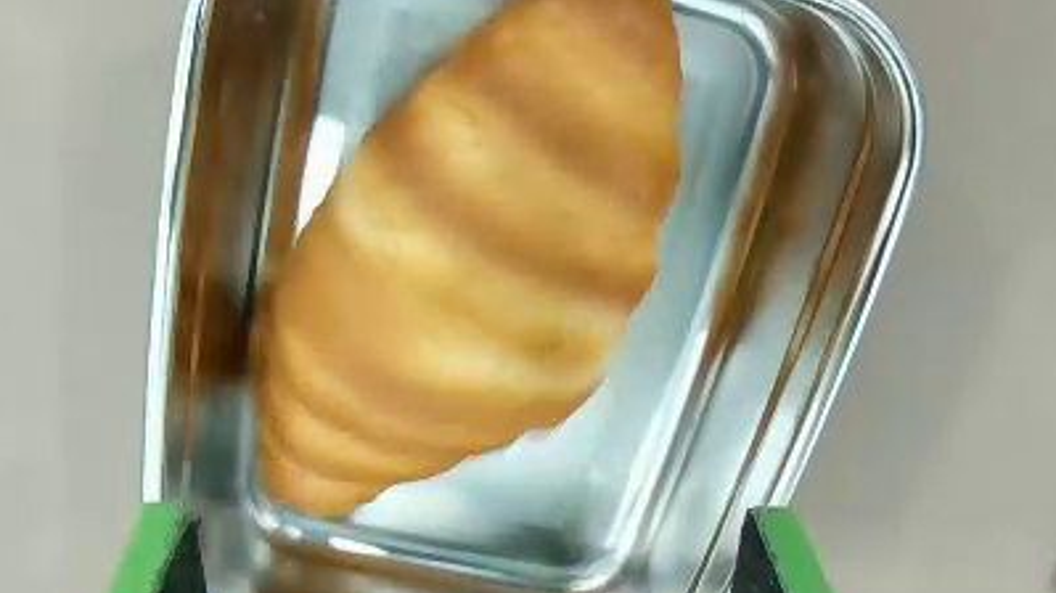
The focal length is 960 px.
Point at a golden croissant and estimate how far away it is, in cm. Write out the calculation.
Pixel: (472, 266)
Edge pixels: (351, 161), (617, 335)
Size in pixels = sqrt((617 - 351)^2 + (335 - 161)^2) = 318 px
Actual size ≈ 6.0 cm
Depth = focal length * actual size / size in pixels = 960 * 6.0 / 318 = 18.1 cm
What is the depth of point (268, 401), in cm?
20.5
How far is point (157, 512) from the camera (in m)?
0.12
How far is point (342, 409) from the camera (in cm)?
18.9
